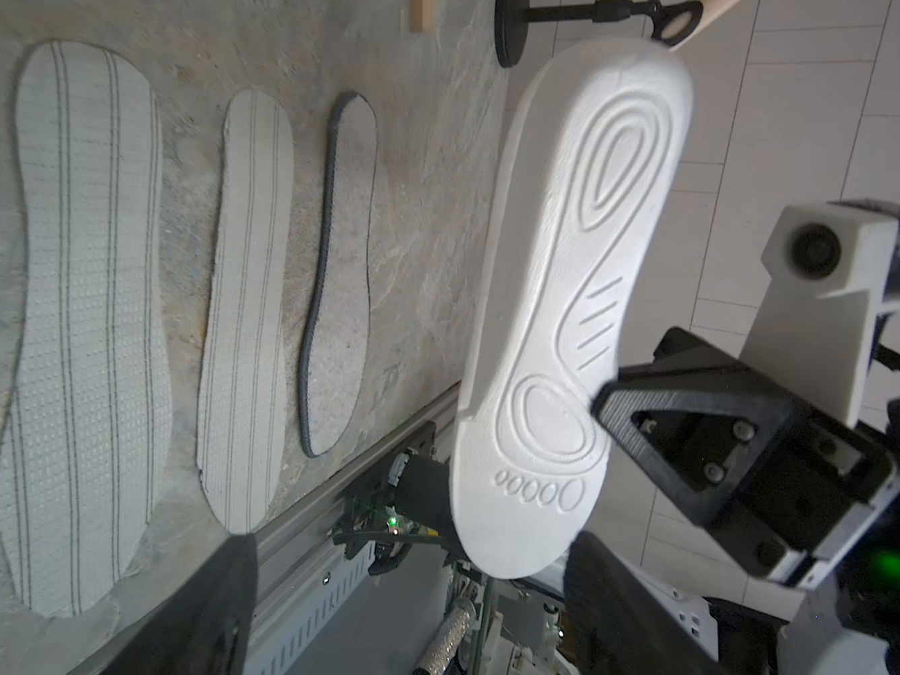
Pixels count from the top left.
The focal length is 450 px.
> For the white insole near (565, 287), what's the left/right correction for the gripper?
right: 0.057 meters
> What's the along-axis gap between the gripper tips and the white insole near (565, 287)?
0.087 meters
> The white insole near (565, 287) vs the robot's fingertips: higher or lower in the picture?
higher
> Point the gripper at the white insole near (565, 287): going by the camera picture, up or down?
up
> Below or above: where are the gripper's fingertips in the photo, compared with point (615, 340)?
below
